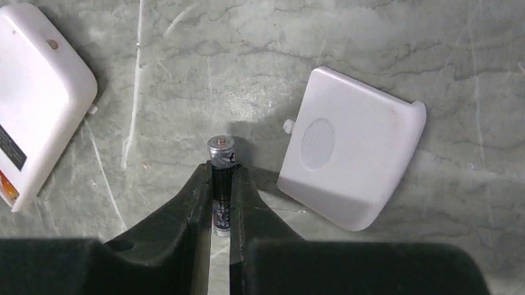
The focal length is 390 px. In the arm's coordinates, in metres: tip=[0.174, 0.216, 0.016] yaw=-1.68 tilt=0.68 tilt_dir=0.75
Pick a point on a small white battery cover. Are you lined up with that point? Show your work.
Small white battery cover: pixel (38, 85)
Spot straight below the gripper: (233, 165)
Error right in the picture ≈ -0.086 m
Error up in the picture ≈ 0.024 m
Picture right, in the arm's axes = (cos(yaw), sin(yaw)) = (cos(-1.68), sin(-1.68)) = (-0.109, -0.994)
Picture up, in the arm's axes = (-sin(yaw), cos(yaw)) = (0.994, -0.109)
Move = error right * picture right + error up * picture up = -0.086 * (-0.109, -0.994) + 0.024 * (0.994, -0.109) = (0.033, 0.083) m
New position = tip + move = (0.174, 0.216) + (0.033, 0.083) = (0.207, 0.299) m
Length of the move = sqrt(0.033^2 + 0.083^2) = 0.089 m
Lined up (within 0.02 m)? 0.089 >= 0.02, so no
